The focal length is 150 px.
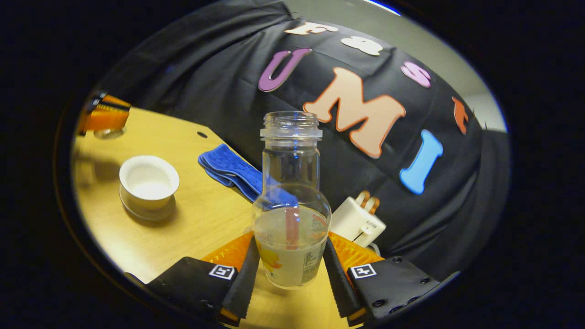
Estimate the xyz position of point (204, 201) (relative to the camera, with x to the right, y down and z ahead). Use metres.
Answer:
(-0.182, 0.079, 0.252)

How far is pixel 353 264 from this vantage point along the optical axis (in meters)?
0.074

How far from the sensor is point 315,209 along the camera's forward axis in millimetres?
94

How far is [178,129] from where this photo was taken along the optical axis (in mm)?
462

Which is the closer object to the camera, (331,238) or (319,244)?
(319,244)

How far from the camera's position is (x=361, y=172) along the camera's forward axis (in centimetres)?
51.1

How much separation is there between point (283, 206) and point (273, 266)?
0.069 metres

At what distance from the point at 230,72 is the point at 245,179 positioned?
69.1 cm

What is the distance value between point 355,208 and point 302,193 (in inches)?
11.69

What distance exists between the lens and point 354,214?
320mm

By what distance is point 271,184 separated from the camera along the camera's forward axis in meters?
0.094

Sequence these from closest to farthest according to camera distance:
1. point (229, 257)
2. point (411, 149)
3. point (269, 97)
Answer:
point (229, 257) < point (411, 149) < point (269, 97)

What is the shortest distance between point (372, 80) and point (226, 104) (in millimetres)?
721

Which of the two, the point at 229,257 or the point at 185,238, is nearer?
the point at 229,257

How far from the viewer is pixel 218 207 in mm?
266

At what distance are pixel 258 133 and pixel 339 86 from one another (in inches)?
16.69

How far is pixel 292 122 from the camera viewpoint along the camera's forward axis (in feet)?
0.275

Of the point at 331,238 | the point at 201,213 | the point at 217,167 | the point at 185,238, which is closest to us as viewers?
the point at 331,238

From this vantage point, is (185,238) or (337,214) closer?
(185,238)

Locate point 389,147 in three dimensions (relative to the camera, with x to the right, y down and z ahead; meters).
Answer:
(0.383, -0.094, 0.474)

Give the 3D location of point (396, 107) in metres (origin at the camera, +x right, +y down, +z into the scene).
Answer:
(0.446, -0.294, 0.447)

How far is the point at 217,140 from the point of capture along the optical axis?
0.635m

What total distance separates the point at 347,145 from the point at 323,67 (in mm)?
433
